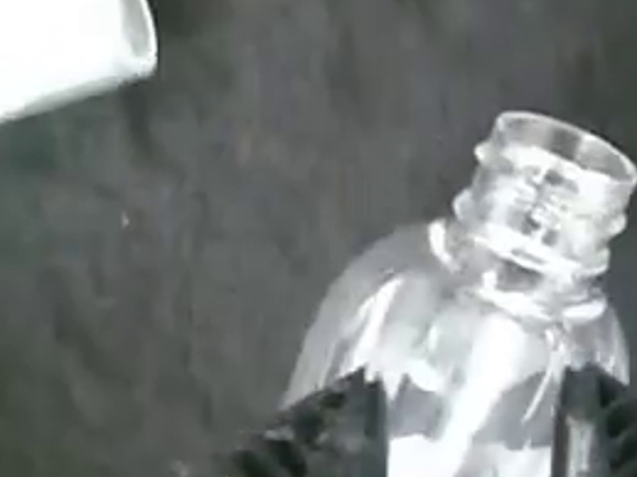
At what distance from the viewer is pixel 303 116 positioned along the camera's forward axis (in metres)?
0.154

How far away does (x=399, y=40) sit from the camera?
0.483 ft

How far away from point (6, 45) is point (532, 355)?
0.074 meters

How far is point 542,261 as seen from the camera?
13.3 centimetres

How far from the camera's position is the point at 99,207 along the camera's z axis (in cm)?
16.5

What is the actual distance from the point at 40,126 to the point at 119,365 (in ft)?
0.126

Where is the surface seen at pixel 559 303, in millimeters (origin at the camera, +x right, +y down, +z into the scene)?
(30, 8, 135)

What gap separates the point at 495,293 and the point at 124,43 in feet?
0.183

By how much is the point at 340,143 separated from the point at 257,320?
0.102ft

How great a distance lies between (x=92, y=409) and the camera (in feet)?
0.588

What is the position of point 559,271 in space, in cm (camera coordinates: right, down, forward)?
(2.9, 0.4, 13.3)

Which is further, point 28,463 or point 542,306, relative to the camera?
point 28,463

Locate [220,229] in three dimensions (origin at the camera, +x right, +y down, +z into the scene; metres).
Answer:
(-0.014, -0.001, 0.163)

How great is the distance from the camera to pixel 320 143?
155mm

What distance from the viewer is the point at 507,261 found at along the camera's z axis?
0.442 feet

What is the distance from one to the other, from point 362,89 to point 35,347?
2.60 inches

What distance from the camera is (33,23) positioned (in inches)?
5.51

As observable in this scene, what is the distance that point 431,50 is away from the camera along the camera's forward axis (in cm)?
14.7
